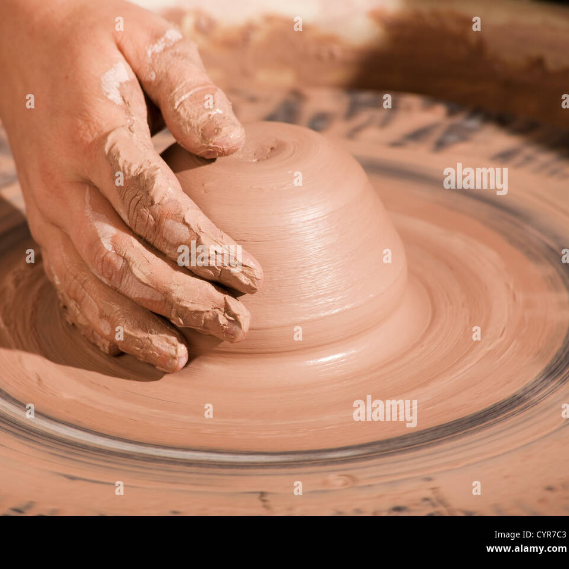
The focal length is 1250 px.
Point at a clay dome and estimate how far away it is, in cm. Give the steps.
Location: (300, 235)
Endpoints: (242, 149), (365, 328)
Size in the image = sqrt((365 - 242)^2 + (328 - 149)^2) = 217 px
Physical size: about 8.3 cm
Distance from the camera = focal length * physical size / size in the image = 1250 * 8.3 / 217 = 47.8 cm
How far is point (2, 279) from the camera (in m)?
0.553
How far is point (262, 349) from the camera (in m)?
0.475
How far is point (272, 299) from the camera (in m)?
0.469
